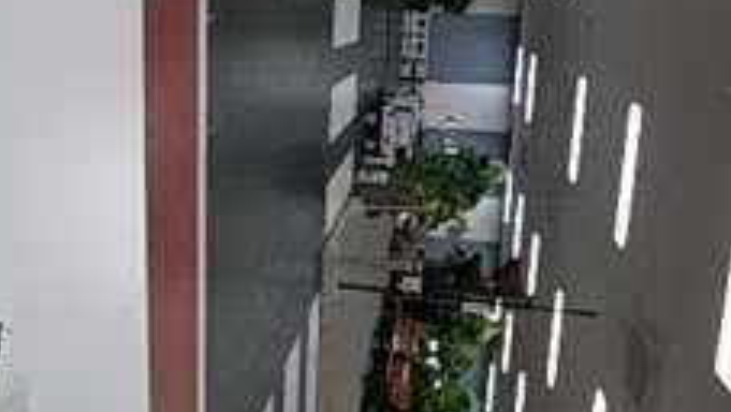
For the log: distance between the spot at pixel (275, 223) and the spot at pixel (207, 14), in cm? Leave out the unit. 196.2
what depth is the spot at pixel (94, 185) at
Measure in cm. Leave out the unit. 44.2
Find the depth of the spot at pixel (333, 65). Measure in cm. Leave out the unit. 669.6
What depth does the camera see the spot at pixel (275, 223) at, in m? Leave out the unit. 4.768
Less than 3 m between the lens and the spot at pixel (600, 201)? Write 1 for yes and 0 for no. 0
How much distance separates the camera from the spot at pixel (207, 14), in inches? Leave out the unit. 121.3
